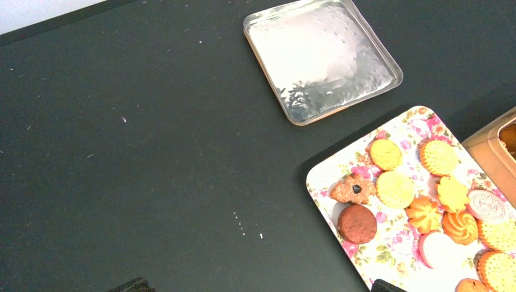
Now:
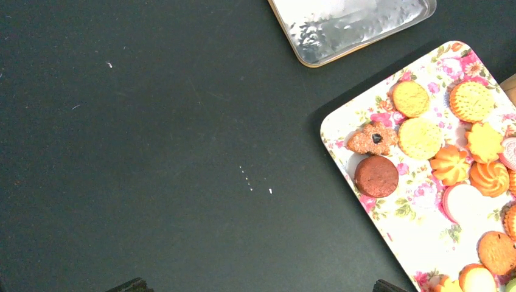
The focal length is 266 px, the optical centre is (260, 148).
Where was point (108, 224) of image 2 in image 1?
[109, 264]
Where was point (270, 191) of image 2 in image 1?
[261, 236]
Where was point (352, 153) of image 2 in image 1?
[335, 202]
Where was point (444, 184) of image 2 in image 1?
[420, 231]
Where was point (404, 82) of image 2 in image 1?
[380, 139]
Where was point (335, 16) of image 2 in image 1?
[319, 83]
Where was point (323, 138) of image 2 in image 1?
[309, 188]
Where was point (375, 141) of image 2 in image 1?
[355, 191]
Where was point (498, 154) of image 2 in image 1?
[465, 204]
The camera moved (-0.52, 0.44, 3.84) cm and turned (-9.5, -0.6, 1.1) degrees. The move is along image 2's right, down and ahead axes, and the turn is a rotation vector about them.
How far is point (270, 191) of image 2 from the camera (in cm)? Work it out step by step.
Match in image 1: (261, 236)
Lens distortion: small
Without the rotation = (261, 236) rotated by (9.5, 0.6, -1.1) degrees = (265, 189)
Shift in x = 265 - 270 = -5 px, too small to triangulate
Depth: about 28.4 cm
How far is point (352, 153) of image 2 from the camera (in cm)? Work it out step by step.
Match in image 1: (335, 202)
Lens distortion: small
Without the rotation = (335, 202) rotated by (9.5, 0.6, -1.1) degrees = (337, 156)
Shift in x = 337 - 352 = -15 px
Pixels from centre = 337 - 260 = 77 px
Depth = (focal length * move right - pixels from centre * move ahead) / shift = (266 * (-0.52) - 77 * 3.84) / (-15) = (-138.32 - 295.68) / (-15) = -434 / (-15) = 28.9 cm
